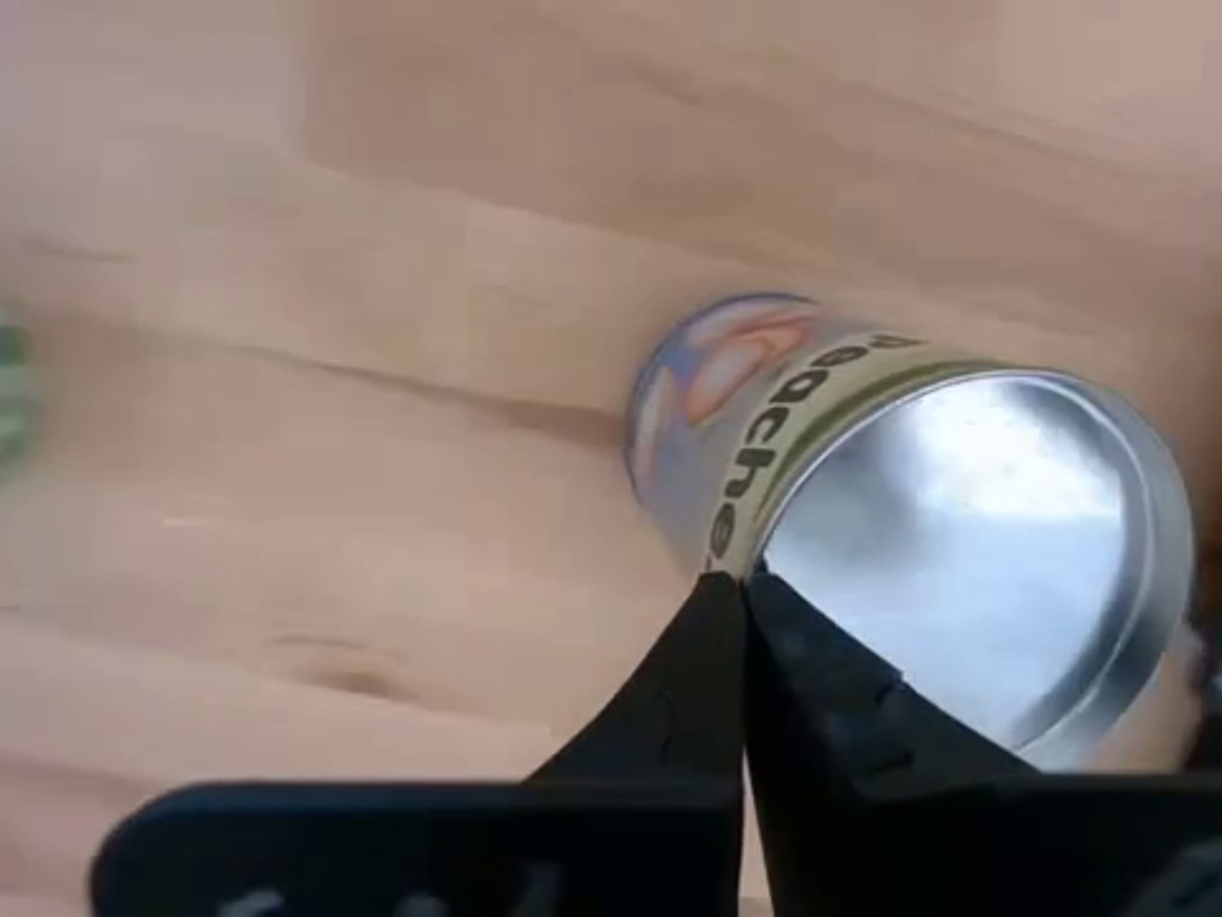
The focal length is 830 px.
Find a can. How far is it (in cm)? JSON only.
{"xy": [945, 485], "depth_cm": 13.2}
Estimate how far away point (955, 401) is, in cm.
12.8
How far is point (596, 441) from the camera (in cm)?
21.8
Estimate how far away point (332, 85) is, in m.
0.194
